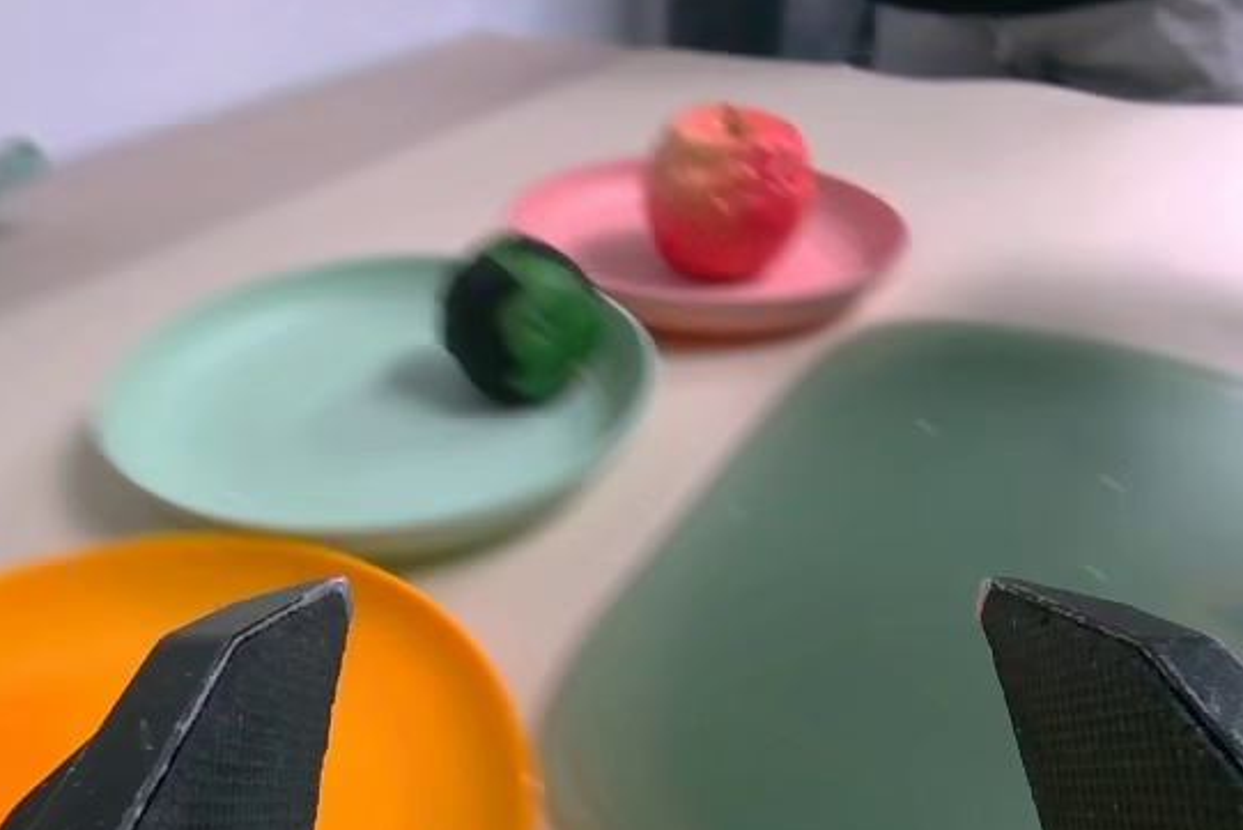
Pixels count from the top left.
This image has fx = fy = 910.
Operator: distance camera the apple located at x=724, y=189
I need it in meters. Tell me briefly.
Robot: Measured from the camera, the apple located at x=724, y=189 is 0.38m away.
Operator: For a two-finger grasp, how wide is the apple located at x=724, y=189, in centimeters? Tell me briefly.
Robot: The apple located at x=724, y=189 measures 8cm across.
